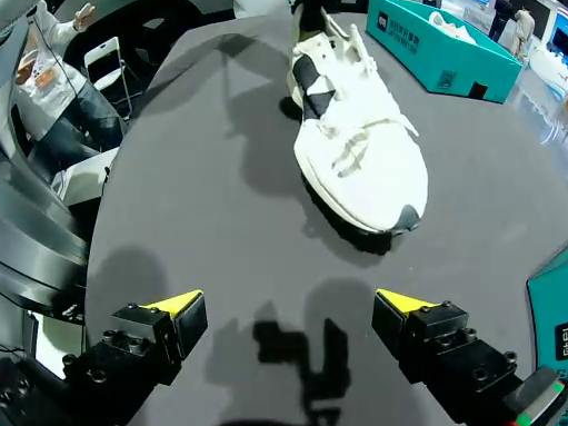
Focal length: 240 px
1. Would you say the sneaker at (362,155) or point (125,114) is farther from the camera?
Point (125,114).
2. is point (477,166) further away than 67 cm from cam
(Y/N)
N.
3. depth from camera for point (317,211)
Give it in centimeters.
Roughly 26.5 cm.
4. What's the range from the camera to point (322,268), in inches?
Roughly 9.2 in.
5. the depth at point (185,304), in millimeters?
Roughly 89 mm.
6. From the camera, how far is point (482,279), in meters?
Roughly 0.204 m.
